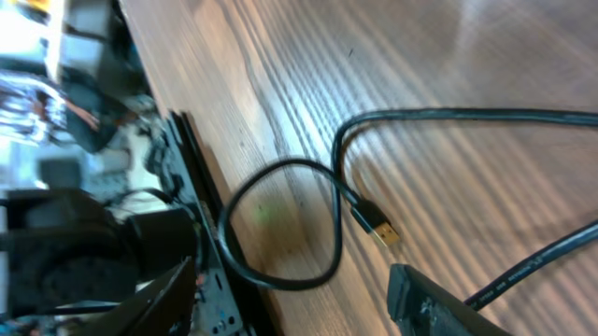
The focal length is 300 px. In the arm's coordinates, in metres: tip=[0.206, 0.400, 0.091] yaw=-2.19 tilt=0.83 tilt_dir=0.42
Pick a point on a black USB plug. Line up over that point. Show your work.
Black USB plug: pixel (368, 215)
Where the gripper would land: (420, 224)
Error right in the picture ~ -0.030 m
Error up in the picture ~ 0.002 m
Picture right, in the arm's axes = (cos(yaw), sin(yaw)) = (cos(-2.19), sin(-2.19)) = (-0.580, -0.814)
Picture up, in the arm's axes = (-sin(yaw), cos(yaw)) = (0.814, -0.580)
Move = error right * picture right + error up * picture up = -0.030 * (-0.580, -0.814) + 0.002 * (0.814, -0.580) = (0.019, 0.023) m
New position = tip + move = (0.206, 0.400) + (0.019, 0.023) = (0.225, 0.423) m
Distance to move = sqrt(0.019**2 + 0.023**2) = 0.030 m
Lined up before the move (within 0.02 m)? 0.030 >= 0.02, so no
